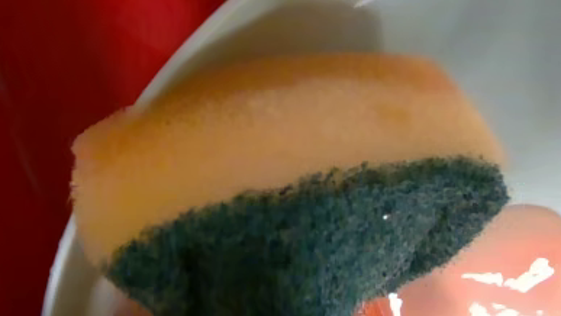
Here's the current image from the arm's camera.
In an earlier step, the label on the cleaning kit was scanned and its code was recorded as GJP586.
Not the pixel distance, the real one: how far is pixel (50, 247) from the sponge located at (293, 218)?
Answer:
Approx. 5.2 cm
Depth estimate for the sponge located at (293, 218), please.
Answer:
Approx. 6.6 cm
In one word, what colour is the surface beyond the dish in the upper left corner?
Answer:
Red
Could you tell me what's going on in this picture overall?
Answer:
A two-layer kitchen sponge with a soft side and a dark scouring side rests in or over a pale, round-edged dish. Something smooth and shiny shows at the bottom right, and a plain surface lies beyond the dish. The view is close up and a little blurry.
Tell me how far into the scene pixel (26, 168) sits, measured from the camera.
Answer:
Approx. 8.5 cm
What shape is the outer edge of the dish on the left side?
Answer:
It is a smooth curve, like part of a circle.
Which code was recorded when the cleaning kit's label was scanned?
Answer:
The recorded code was GJP586.
